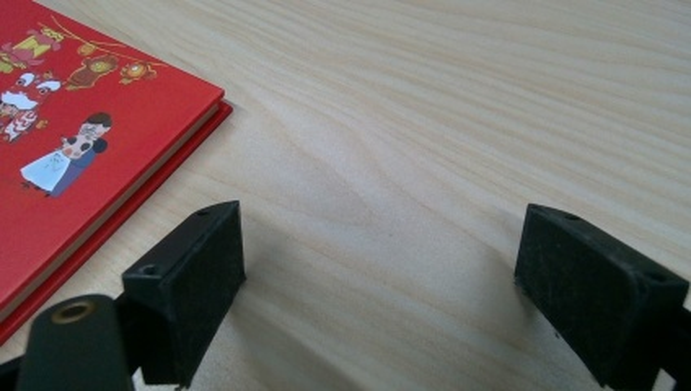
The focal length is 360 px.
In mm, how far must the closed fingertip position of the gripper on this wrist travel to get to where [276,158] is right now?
39

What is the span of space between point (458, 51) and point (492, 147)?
0.165ft

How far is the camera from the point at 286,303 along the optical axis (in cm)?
9.8

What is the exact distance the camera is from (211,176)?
0.118m

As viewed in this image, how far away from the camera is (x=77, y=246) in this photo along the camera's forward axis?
0.100 m

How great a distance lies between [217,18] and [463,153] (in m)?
0.124

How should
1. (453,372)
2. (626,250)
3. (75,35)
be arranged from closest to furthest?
(626,250)
(453,372)
(75,35)

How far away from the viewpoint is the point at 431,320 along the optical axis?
0.313ft

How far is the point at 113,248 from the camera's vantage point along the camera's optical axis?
4.15 inches

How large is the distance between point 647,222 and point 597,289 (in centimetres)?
6.6

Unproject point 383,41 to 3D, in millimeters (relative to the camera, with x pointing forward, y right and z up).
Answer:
(151, 17, 66)

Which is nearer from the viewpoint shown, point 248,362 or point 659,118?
point 248,362

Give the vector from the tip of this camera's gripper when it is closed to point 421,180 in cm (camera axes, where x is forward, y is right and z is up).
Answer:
(0.5, 1.6, 1.2)

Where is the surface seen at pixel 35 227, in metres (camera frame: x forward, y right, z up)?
(0.096, -0.085, -0.009)

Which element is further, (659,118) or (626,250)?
(659,118)

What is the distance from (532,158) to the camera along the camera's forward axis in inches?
4.77

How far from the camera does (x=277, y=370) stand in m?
0.089

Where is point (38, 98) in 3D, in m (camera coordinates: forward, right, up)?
(0.119, -0.104, 0.033)

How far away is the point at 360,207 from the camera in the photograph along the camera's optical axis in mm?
112

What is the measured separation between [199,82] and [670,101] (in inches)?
6.89

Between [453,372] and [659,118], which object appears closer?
[453,372]

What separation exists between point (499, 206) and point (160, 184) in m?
0.110

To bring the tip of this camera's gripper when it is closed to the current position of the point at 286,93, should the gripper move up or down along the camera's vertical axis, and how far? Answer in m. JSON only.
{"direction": "up", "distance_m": 0.046}

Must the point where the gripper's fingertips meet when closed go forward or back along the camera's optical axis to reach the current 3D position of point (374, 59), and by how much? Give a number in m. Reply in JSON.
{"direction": "forward", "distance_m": 0.033}

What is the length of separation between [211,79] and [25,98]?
6.1cm

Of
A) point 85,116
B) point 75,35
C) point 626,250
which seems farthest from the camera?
point 75,35

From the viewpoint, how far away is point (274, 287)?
0.100 m
